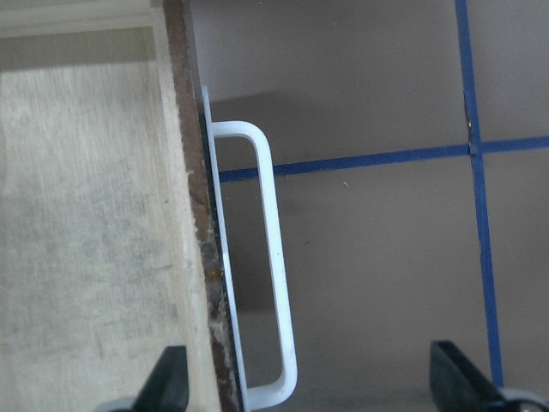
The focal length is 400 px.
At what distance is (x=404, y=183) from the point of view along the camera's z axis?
0.36 metres

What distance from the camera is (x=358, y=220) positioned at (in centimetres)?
36.0

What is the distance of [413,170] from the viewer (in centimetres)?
35.6

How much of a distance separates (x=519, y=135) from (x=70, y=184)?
364 millimetres

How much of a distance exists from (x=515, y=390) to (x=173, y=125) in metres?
0.38

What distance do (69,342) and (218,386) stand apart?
0.396 feet

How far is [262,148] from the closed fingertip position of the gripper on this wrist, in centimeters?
11.7

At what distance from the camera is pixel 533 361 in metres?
0.36

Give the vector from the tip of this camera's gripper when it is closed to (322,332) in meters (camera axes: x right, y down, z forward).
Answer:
(0.029, 0.060, 0.208)

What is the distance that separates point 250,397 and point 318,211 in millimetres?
173

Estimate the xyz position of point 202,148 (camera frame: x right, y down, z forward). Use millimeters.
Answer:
(-37, -27, 194)

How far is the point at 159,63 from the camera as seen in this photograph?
0.19 meters

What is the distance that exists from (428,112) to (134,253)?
0.27 metres

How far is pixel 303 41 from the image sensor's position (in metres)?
0.35

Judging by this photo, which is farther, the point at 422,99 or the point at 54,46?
the point at 422,99

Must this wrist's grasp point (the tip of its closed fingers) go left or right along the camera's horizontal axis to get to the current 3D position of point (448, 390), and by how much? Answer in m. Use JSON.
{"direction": "right", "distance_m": 0.045}

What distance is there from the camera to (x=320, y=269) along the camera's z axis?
1.194 ft

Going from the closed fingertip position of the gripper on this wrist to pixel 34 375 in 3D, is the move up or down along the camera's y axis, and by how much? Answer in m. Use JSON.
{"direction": "down", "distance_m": 0.052}

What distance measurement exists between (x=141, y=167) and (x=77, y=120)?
1.93 inches

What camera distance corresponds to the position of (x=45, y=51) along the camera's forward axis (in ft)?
0.81

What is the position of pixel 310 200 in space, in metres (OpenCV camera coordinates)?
(0.029, -0.003, 0.361)

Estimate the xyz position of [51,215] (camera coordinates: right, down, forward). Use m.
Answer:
(-0.146, 0.007, 0.253)

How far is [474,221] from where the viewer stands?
358mm

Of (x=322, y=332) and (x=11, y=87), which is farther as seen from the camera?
(x=322, y=332)

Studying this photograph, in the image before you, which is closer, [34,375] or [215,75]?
[34,375]
